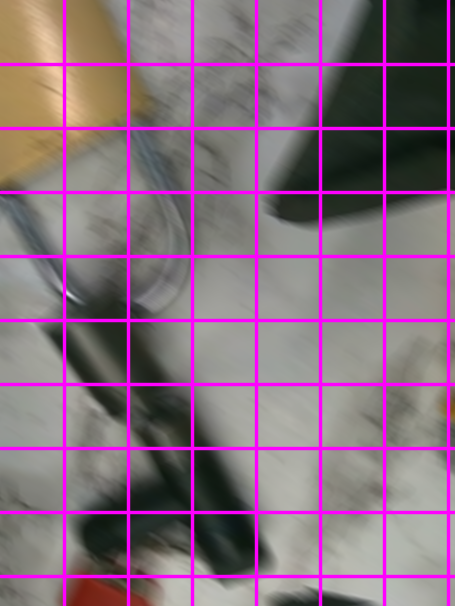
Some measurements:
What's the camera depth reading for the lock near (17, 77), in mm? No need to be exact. 210 millimetres
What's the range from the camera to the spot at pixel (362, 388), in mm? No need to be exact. 262 millimetres
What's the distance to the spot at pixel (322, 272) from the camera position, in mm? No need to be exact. 251 millimetres
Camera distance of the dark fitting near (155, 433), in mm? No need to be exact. 232 millimetres
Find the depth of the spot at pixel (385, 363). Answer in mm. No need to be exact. 261 millimetres
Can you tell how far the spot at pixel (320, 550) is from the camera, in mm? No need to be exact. 275 millimetres
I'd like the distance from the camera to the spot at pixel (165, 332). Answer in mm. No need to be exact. 248 millimetres
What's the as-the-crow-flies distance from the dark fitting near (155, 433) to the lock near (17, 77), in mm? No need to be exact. 126 millimetres
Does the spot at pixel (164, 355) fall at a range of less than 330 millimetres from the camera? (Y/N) Y
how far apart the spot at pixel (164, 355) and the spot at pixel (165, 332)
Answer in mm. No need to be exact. 9 millimetres
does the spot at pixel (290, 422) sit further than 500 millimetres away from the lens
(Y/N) N
